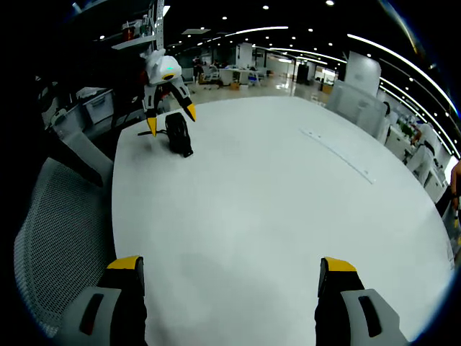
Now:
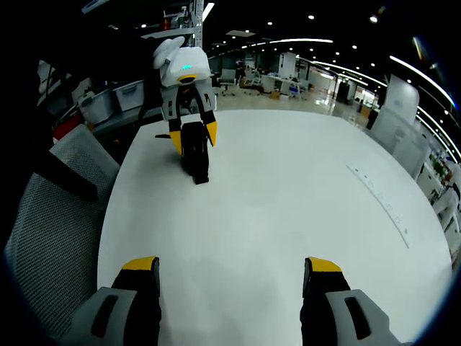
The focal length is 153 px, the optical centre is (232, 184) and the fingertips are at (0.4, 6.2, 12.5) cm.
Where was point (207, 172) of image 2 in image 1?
[191, 147]
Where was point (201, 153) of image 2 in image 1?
[183, 135]
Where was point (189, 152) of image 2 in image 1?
[175, 136]
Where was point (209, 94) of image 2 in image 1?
[182, 86]
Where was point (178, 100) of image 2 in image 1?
[156, 95]
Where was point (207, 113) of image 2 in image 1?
[185, 99]
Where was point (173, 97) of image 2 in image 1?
[152, 93]
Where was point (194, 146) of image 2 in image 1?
[178, 127]
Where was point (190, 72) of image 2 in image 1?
[171, 71]
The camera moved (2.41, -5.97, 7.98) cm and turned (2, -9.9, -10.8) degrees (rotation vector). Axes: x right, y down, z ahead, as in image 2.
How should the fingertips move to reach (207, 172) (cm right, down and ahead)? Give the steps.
Same point in image 1: (191, 147)
Lens distortion: too large to triangulate
Depth by eye ≈ 28.6 cm
Right of the camera ≈ -4.6 cm
Down from the camera ≈ -2.1 cm
Offset = (right, down, depth) - fingertips = (-4.6, -2.1, 28.6) - (0.4, 6.2, 12.5) = (-5.0, -8.3, 16.1) cm
Between the fingers? no
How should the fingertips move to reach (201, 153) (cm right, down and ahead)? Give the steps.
Same point in image 1: (183, 135)
Lens distortion: too large to triangulate
Depth by eye ≈ 26.4 cm
Right of the camera ≈ -5.5 cm
Down from the camera ≈ -5.5 cm
Offset = (right, down, depth) - fingertips = (-5.5, -5.5, 26.4) - (0.4, 6.2, 12.5) = (-5.9, -11.7, 13.9) cm
Between the fingers? no
